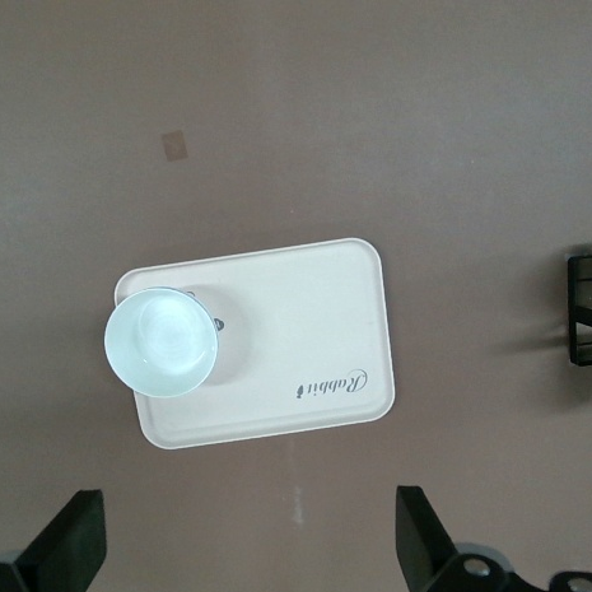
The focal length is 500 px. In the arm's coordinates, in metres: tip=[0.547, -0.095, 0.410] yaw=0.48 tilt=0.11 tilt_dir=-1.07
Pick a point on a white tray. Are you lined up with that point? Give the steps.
White tray: pixel (303, 357)
Where the gripper would land: (274, 295)
Offset right in the image ≈ 0.032 m
Offset up in the image ≈ -0.074 m
Image right, in the arm's axes = (cos(yaw), sin(yaw)) = (cos(0.48), sin(0.48)) = (0.887, 0.462)
Image up, in the arm's axes = (-sin(yaw), cos(yaw)) = (-0.462, 0.887)
Move = offset right * image right + offset up * image up = 0.032 * (0.887, 0.462) + (-0.074) * (-0.462, 0.887) = (0.063, -0.051) m
New position = tip + move = (0.547, -0.095) + (0.063, -0.051) = (0.610, -0.146) m
Length of the move = sqrt(0.063^2 + (-0.051)^2) = 0.081 m
Lined up (within 0.02 m)? 0.081 >= 0.02, so no
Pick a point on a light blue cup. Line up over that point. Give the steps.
Light blue cup: pixel (159, 331)
Where the gripper would land: (274, 295)
Offset right in the image ≈ -0.131 m
Offset up in the image ≈ -0.035 m
Image right, in the arm's axes = (cos(yaw), sin(yaw)) = (cos(0.48), sin(0.48)) = (0.887, 0.462)
Image up, in the arm's axes = (-sin(yaw), cos(yaw)) = (-0.462, 0.887)
Move = offset right * image right + offset up * image up = -0.131 * (0.887, 0.462) + (-0.035) * (-0.462, 0.887) = (-0.100, -0.092) m
New position = tip + move = (0.547, -0.095) + (-0.100, -0.092) = (0.447, -0.187) m
Length of the move = sqrt((-0.100)^2 + (-0.092)^2) = 0.136 m
Lined up already (within 0.02 m)? 0.136 >= 0.02, so no
